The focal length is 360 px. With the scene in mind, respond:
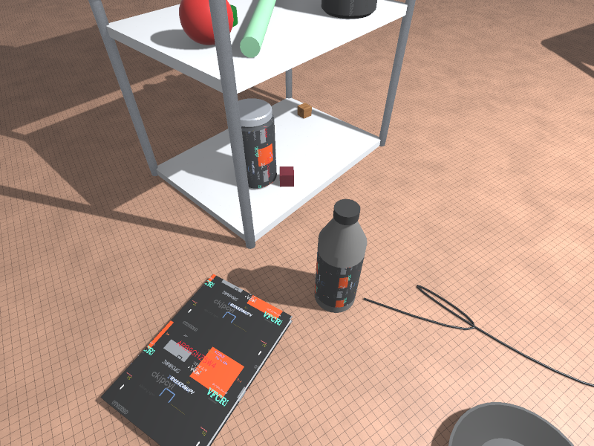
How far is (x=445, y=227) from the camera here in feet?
2.09

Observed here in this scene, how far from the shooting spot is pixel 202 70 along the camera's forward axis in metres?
0.43

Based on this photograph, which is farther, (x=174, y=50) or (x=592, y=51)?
(x=592, y=51)

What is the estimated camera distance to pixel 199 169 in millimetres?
722

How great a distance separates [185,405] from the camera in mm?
420

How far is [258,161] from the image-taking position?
631 millimetres

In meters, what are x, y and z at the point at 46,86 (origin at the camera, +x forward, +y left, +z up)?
(0.997, 0.691, 0.376)

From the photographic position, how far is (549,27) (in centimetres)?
133.2

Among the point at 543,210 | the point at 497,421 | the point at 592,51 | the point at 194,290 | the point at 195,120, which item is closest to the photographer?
the point at 497,421

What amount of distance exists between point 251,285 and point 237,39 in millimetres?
351

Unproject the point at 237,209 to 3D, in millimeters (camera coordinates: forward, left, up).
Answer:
(642, 105, 23)

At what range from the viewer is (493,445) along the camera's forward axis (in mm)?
401

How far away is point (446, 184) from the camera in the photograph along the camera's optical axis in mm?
715

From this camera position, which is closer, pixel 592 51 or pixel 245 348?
pixel 245 348

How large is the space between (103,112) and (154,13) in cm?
42.4

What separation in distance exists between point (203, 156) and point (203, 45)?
0.30 meters

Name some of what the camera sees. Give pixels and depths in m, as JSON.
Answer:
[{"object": "book", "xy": [199, 366], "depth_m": 0.452}, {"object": "bottle", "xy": [340, 258], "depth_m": 0.428}, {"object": "cube", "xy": [286, 176], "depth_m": 0.668}]

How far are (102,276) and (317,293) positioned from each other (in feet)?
1.10
